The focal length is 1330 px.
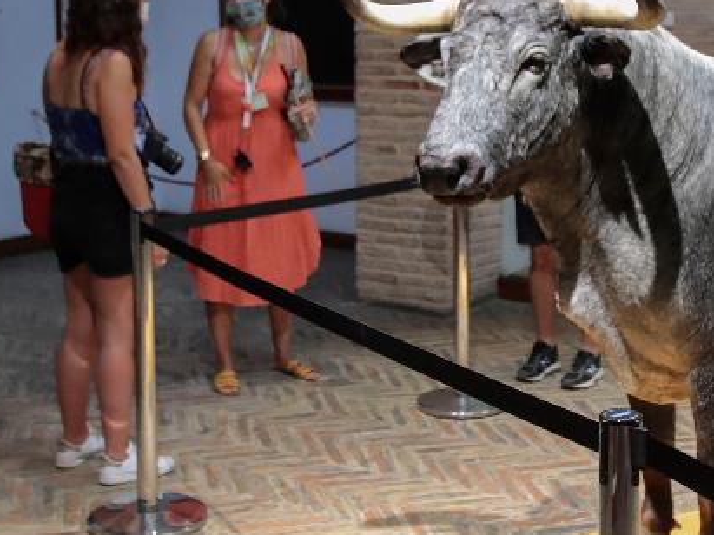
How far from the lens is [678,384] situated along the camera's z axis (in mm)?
3698

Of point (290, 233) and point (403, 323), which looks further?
point (403, 323)

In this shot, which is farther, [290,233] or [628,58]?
[290,233]

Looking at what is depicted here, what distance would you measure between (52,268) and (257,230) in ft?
12.7

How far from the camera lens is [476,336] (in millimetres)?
8004

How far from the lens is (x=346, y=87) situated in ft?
35.2

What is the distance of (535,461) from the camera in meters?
5.75

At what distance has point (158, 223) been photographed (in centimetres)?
489

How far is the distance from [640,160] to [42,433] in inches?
149

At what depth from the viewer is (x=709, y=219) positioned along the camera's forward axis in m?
3.49

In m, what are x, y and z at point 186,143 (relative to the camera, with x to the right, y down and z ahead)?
(-1.51, -1.12, 12.03)

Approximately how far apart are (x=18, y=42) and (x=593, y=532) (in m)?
7.55

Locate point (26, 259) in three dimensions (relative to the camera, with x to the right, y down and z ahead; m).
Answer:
(-2.60, -0.08, 10.78)

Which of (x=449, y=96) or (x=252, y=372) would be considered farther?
(x=252, y=372)

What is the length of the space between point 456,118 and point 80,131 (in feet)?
7.83

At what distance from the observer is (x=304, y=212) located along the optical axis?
23.7ft

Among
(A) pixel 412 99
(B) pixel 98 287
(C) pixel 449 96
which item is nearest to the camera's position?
(C) pixel 449 96

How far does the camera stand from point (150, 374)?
487 centimetres

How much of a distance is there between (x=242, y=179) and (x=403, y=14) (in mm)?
3377

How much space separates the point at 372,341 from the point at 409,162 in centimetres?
513

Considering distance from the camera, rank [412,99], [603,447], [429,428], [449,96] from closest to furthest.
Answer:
[603,447] → [449,96] → [429,428] → [412,99]

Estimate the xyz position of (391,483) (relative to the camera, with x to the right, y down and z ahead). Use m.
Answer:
(0.15, 0.88, 5.55)

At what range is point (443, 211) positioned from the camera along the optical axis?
327 inches
